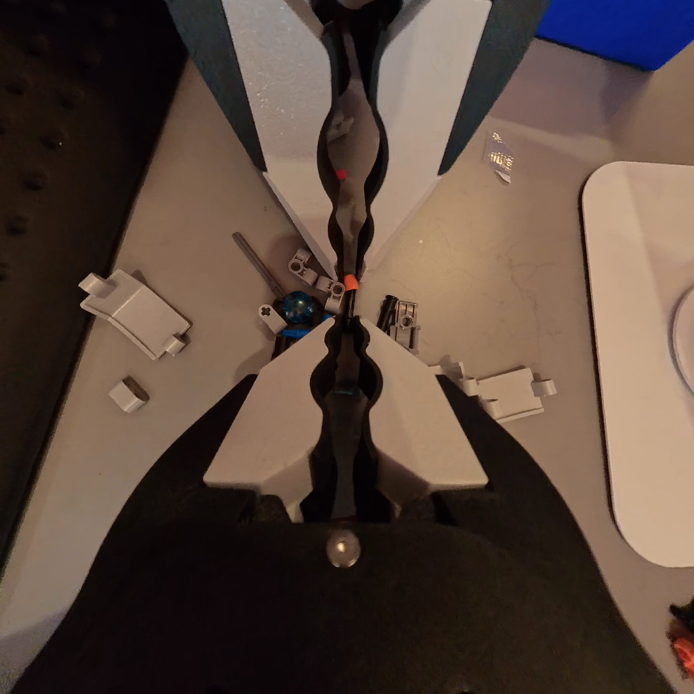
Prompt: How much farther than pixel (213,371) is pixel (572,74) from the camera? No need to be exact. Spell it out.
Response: Four centimetres

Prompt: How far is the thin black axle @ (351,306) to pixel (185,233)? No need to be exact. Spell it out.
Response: Ten centimetres

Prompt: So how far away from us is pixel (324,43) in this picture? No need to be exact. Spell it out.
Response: Seven centimetres

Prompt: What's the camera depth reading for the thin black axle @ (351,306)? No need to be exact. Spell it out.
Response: Fifteen centimetres

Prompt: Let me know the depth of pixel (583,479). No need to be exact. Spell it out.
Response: Sixteen centimetres

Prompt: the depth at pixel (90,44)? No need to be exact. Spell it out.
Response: Fourteen centimetres

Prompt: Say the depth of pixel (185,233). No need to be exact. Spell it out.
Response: Fifteen centimetres

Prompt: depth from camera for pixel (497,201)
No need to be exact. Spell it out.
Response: Seventeen centimetres

